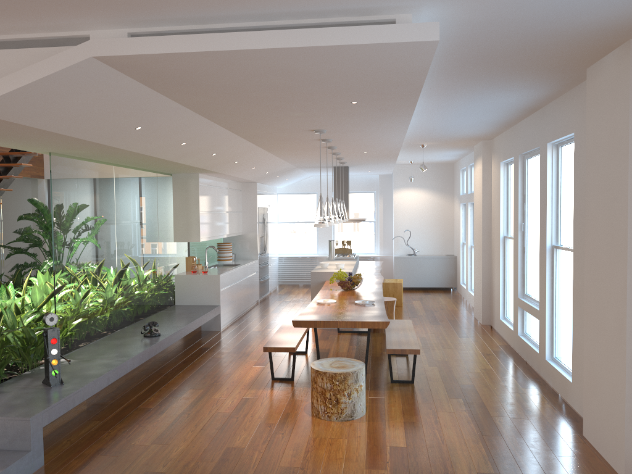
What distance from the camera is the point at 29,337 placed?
192 inches

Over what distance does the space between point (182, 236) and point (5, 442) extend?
14.8 ft

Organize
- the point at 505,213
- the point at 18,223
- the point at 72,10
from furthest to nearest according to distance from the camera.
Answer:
the point at 18,223
the point at 505,213
the point at 72,10

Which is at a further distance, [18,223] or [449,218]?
[449,218]

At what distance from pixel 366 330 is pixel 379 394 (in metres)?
2.74

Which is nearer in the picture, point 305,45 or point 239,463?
point 305,45

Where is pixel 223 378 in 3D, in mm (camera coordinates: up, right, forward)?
(-1450, -951, 5605)

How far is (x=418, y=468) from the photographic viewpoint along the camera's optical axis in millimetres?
3592

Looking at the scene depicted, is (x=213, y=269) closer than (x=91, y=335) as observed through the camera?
No

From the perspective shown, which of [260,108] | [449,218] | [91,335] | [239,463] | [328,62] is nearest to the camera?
[328,62]

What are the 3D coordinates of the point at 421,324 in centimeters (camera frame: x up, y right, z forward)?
(-131, 157, 813)

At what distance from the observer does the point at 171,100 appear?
4029 mm

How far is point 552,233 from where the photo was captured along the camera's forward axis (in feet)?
17.5

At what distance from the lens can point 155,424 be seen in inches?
174

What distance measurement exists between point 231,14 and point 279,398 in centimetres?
341

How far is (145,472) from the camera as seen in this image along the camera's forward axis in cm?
359

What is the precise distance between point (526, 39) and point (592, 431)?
274cm

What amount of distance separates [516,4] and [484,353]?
464cm

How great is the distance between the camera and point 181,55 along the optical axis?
9.49 ft

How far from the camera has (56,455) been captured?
12.6ft

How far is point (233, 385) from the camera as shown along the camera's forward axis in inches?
212

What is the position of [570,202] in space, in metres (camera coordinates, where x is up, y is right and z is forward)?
(0.31, 2.34, 5.02)

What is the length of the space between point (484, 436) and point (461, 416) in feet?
1.32
